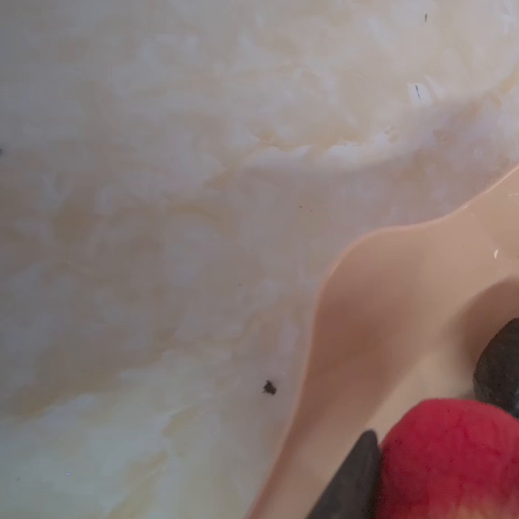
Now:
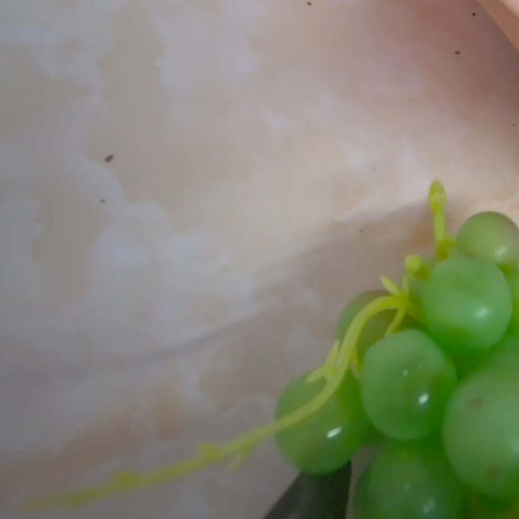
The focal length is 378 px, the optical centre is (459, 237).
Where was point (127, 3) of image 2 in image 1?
out of view
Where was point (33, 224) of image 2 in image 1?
out of view
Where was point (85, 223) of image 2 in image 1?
out of view
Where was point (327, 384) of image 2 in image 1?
out of view
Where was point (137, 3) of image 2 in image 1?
out of view
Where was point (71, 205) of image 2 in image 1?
out of view
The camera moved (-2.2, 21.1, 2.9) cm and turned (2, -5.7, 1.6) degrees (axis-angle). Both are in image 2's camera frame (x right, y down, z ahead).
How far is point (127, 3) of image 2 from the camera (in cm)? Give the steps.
Same point in image 1: out of view, so can't triangulate
Depth by eye ~ 11.2 cm
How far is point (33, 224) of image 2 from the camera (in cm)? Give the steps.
Same point in image 1: out of view, so can't triangulate
Depth by eye ~ 9.5 cm
